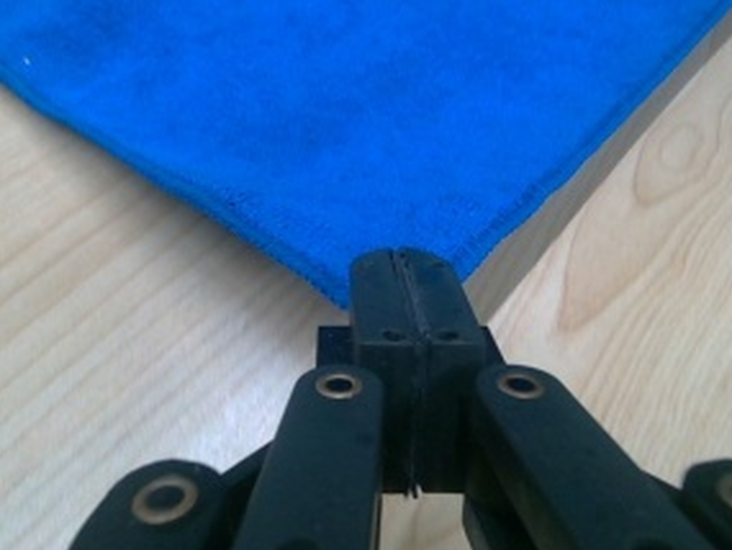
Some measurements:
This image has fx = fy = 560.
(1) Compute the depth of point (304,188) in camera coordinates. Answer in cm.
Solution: 16.8
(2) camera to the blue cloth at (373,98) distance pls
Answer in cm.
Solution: 18.9
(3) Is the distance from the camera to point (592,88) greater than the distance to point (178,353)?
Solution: Yes.
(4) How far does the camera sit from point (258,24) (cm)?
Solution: 20.2
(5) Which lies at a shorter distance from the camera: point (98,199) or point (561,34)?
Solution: point (98,199)
